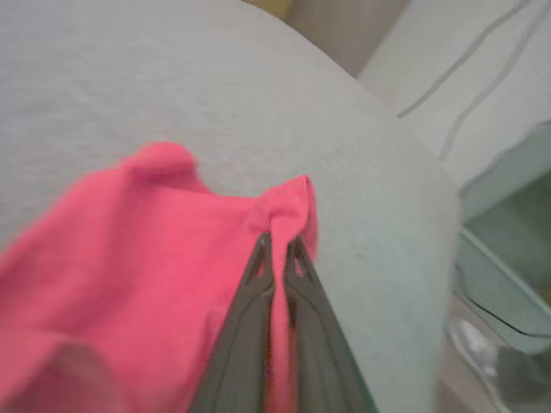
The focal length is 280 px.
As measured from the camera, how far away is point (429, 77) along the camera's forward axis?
839 mm

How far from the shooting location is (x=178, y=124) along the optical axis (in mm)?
186

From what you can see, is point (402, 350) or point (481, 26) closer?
point (402, 350)

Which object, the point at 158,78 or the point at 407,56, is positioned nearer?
the point at 158,78

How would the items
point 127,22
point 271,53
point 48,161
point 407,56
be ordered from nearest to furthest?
point 48,161, point 127,22, point 271,53, point 407,56

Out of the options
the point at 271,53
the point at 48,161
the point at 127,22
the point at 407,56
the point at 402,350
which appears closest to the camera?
the point at 48,161

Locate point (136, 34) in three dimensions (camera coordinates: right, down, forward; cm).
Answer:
(-11.8, -14.6, 24.1)

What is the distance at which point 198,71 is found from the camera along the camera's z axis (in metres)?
0.241

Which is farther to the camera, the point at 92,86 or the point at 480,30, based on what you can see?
the point at 480,30

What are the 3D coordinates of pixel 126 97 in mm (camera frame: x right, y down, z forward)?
(-95, -70, 182)

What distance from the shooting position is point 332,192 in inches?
8.68

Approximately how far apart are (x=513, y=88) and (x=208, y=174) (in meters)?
0.953

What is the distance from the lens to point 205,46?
0.281 meters

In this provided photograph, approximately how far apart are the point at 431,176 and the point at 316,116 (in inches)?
6.81

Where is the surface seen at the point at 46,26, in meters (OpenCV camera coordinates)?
(-0.166, -0.131, 0.201)

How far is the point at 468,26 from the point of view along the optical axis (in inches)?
29.20

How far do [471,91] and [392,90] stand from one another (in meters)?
0.222

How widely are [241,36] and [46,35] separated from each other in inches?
8.13

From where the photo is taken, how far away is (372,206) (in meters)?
0.238

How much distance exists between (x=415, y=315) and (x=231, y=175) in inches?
6.30

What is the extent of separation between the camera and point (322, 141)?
261 millimetres

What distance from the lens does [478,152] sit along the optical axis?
0.856m

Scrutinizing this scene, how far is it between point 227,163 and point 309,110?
14.2 centimetres
